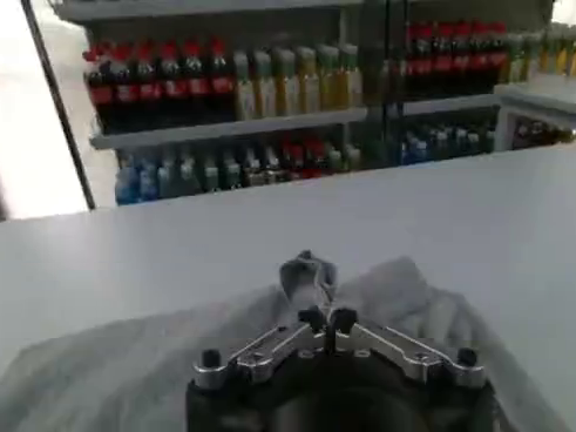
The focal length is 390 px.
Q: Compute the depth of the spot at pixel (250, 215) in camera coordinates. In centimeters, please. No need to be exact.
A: ~48 centimeters
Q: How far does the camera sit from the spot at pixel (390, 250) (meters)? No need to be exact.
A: ~0.38 meters
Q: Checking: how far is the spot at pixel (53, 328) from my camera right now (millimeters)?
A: ~319 millimeters
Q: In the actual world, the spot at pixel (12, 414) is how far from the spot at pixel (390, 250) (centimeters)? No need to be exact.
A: ~32 centimeters
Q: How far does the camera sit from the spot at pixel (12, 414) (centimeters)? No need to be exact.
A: ~23 centimeters
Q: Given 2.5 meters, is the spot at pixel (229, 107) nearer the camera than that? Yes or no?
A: Yes
